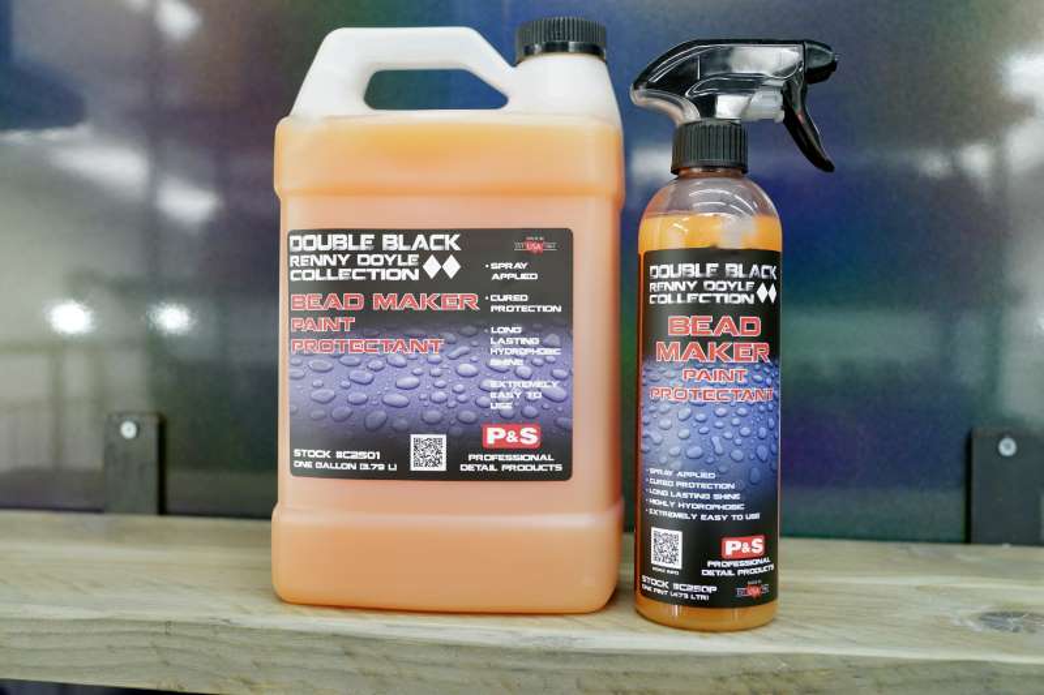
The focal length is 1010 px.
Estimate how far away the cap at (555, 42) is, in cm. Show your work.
Opposite edges: (516, 40), (606, 38)
Real size ≈ 4.4 cm
Apparent size = √((606 - 516)² + (40 - 38)²) = 90 px
Distance = focal length · real size / apparent size = 1010 · 4.4 / 90 = 49.4 cm
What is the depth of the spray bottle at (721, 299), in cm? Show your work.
Opposite edges: (732, 40), (732, 628)
Real size ≈ 25.7 cm
Apparent size = 628 - 40 = 588 px
Distance = focal length · real size / apparent size = 1010 · 25.7 / 588 = 44.1 cm
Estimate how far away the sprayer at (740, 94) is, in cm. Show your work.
Opposite edges: (633, 80), (828, 79)
Real size ≈ 8.5 cm
Apparent size = √((828 - 633)² + (80 - 79)²) = 195 px
Distance = focal length · real size / apparent size = 1010 · 8.5 / 195 = 44.0 cm
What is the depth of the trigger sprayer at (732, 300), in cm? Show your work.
Opposite edges: (732, 39), (732, 628)
Real size ≈ 25.7 cm
Apparent size = 628 - 39 = 589 px
Distance = focal length · real size / apparent size = 1010 · 25.7 / 589 = 44.1 cm
